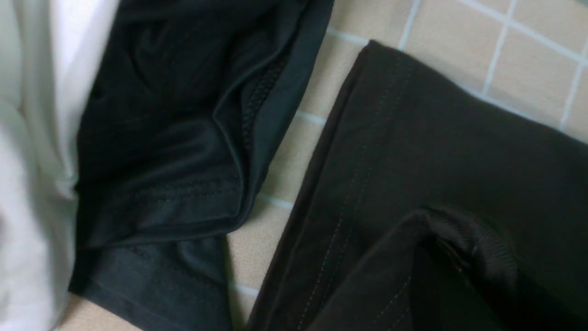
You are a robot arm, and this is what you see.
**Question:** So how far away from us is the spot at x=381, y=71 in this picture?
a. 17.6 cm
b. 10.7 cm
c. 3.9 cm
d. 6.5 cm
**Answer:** a

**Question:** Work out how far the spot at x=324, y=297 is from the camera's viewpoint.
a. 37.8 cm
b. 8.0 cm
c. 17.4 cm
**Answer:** c

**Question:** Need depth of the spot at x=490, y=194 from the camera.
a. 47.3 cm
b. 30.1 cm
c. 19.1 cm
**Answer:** c

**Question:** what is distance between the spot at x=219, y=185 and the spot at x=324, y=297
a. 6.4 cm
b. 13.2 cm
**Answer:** a

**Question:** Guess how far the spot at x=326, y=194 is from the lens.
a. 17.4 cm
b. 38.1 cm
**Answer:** a

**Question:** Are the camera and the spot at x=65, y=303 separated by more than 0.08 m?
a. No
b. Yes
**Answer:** b

